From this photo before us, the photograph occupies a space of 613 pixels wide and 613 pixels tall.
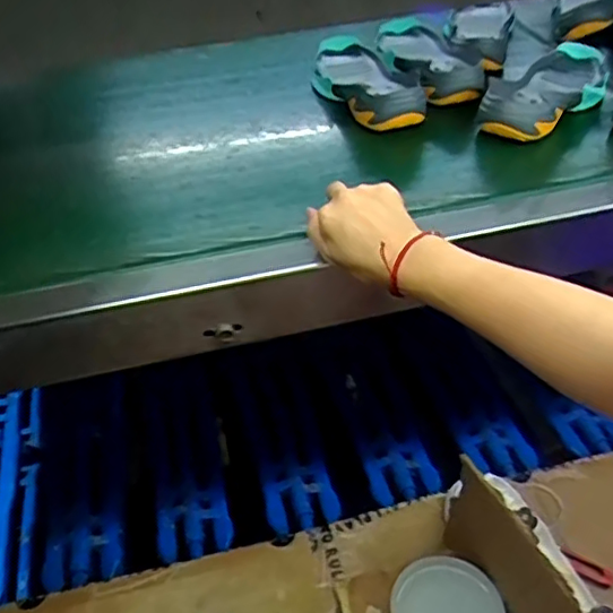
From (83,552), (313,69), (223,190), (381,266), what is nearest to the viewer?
(381,266)

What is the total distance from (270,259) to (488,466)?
0.531 m

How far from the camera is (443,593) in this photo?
654 millimetres

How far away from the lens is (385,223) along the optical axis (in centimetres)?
52.7

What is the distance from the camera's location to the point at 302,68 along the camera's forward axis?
92.1cm

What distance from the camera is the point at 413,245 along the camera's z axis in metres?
0.519

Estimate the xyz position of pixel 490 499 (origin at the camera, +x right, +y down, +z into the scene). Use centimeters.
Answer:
(17.7, 18.6, 63.3)

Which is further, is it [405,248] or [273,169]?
[273,169]

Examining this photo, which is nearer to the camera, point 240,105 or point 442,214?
point 442,214

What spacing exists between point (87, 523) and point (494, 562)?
0.515m

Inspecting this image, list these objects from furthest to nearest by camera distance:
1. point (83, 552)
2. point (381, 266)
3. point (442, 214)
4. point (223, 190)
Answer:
point (83, 552), point (223, 190), point (442, 214), point (381, 266)

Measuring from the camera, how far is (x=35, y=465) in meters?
1.184

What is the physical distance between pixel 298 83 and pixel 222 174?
0.258 meters

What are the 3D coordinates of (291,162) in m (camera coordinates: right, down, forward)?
(-0.017, -0.159, 0.726)

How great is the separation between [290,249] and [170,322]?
0.124m

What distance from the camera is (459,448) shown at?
951mm

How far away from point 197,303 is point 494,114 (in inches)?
16.63

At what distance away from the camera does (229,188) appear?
0.694 meters

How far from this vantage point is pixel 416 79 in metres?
0.804

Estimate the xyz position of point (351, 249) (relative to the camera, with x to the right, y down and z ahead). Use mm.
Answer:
(36, -46, 535)

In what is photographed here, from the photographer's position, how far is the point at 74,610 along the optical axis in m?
0.731

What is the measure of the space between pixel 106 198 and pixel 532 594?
57.3 centimetres

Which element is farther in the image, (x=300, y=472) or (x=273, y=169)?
(x=300, y=472)
